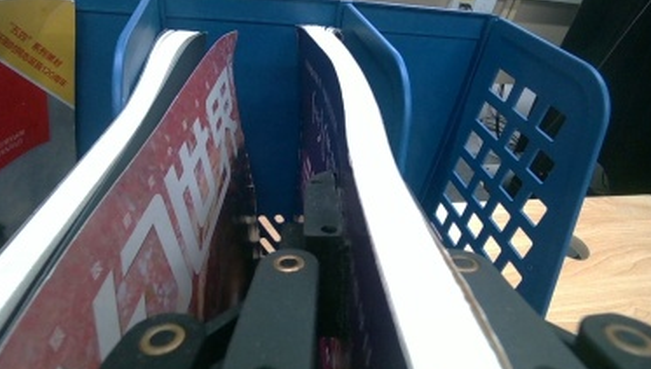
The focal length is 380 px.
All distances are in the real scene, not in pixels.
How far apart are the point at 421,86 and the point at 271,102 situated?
85 millimetres

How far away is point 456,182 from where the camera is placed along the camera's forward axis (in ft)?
0.764

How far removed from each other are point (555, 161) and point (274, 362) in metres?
0.159

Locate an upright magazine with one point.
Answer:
(381, 174)

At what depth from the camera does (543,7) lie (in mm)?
1466

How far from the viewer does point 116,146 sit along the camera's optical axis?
74mm

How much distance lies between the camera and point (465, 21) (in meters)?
0.198

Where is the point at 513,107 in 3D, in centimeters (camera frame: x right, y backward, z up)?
(9.3, -18.8, 3.8)

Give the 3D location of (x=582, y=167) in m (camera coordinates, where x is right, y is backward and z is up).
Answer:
(0.103, -0.153, 0.007)

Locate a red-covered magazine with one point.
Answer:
[163,226]

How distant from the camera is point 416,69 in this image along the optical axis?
207 millimetres

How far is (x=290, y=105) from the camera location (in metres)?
0.199

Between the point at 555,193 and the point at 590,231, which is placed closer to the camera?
the point at 555,193

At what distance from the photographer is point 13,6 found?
0.422ft

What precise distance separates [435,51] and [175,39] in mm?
132

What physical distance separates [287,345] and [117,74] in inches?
3.02

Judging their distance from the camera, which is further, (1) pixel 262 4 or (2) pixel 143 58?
(1) pixel 262 4

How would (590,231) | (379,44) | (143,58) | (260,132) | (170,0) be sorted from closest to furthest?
1. (143,58)
2. (379,44)
3. (170,0)
4. (260,132)
5. (590,231)

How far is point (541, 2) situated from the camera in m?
1.451
